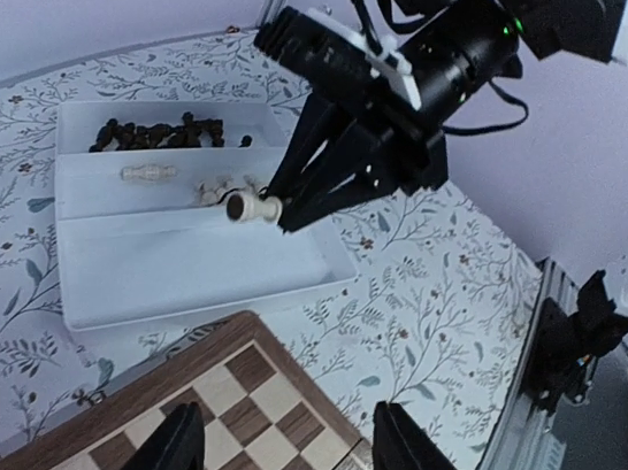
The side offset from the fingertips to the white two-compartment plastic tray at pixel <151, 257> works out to 12.5 cm left.
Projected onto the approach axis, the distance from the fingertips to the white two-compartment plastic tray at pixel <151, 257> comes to 23.2 cm.
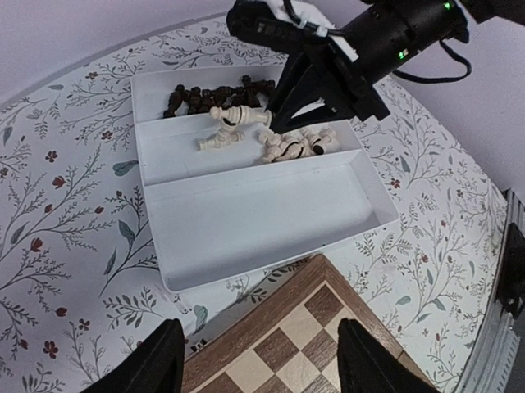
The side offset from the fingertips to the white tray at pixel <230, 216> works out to 3.1 cm left.
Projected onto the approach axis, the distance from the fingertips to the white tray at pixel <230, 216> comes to 18.6 cm.
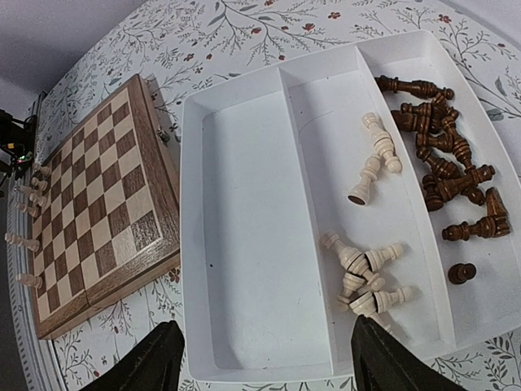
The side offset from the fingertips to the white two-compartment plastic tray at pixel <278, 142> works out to 1.5 cm right.
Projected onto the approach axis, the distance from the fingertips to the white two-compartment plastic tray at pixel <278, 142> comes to 18.9 cm.
